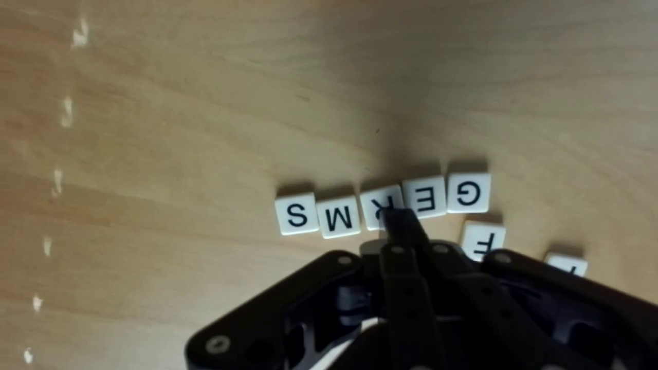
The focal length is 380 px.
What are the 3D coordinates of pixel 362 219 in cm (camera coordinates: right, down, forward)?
(1.5, 1.5, 18.0)

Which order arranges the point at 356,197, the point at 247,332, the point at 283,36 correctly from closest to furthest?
the point at 247,332
the point at 283,36
the point at 356,197

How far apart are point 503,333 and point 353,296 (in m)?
0.050

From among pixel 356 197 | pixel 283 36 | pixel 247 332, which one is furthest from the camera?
pixel 356 197

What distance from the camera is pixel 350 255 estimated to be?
4.81 inches

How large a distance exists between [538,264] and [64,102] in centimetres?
19.9

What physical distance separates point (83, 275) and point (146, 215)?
0.164 feet

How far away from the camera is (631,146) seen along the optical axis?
0.166 metres

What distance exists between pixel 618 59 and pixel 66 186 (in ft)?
0.819

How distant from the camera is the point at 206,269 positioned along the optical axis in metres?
0.190

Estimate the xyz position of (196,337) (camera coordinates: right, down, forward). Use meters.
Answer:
(-0.031, 0.035, 0.088)

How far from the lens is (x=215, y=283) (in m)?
0.192

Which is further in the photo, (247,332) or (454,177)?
(454,177)

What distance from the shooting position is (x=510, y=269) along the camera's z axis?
0.377ft

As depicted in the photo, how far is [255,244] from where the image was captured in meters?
0.185

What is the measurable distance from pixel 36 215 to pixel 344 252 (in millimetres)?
159

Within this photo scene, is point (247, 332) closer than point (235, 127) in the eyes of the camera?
Yes

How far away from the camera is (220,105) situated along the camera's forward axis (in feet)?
0.543

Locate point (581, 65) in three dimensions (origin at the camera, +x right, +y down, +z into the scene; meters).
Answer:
(0.103, -0.051, 0.157)

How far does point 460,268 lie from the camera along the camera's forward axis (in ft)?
0.380

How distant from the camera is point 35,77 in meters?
0.164

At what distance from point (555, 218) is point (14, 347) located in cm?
28.9
